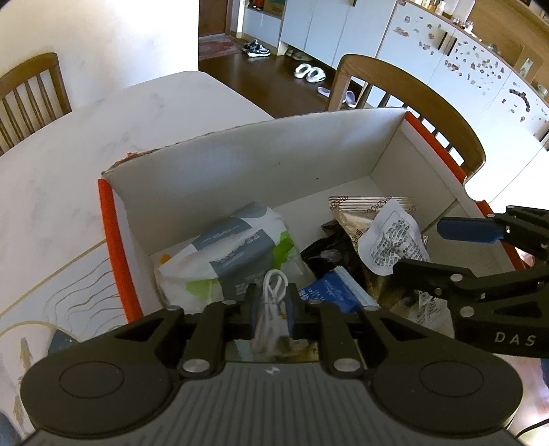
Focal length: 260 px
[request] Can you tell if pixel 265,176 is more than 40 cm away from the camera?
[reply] no
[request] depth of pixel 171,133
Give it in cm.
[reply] Roughly 29.9 cm.
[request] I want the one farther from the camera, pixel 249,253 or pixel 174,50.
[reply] Farther: pixel 174,50
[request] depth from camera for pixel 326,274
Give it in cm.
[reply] 17.3 cm or so.
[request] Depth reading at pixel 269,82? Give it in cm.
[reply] Looks like 180.9 cm.
